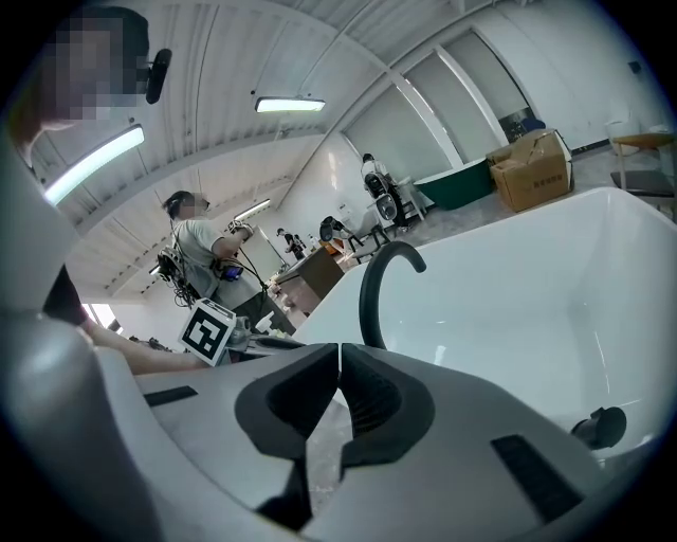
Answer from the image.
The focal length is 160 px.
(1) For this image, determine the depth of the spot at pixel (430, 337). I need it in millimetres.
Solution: ~762mm
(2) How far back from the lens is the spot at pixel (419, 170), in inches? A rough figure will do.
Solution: ~111in
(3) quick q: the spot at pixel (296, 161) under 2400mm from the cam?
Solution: Nope
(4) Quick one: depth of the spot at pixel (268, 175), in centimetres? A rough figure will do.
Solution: ~370cm
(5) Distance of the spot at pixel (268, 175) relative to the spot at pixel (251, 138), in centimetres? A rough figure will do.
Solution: ~173cm
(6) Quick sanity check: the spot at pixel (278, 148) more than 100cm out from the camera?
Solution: Yep
